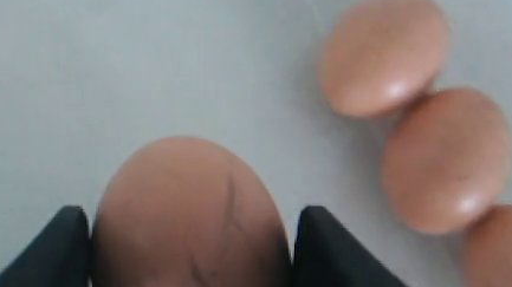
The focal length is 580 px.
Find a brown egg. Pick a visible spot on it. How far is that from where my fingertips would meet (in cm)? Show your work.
Where the fingertips would meet: at (194, 248), depth ≈ 12.0 cm
Brown egg: at (192, 256), depth ≈ 10.1 cm
Forward = object depth − fingertip depth = 10.1 − 12.0 = -1.9 cm
Right of the fingertips ≈ 0.0 cm
Down from the fingertips ≈ -0.4 cm
Straight-line distance = √(forward² + right² + down²) = √((-1.9)² + 0.0² + (-0.4)²) = 1.9 cm
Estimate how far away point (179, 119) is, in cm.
24.6
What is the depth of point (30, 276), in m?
0.088
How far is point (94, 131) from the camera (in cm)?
24.0
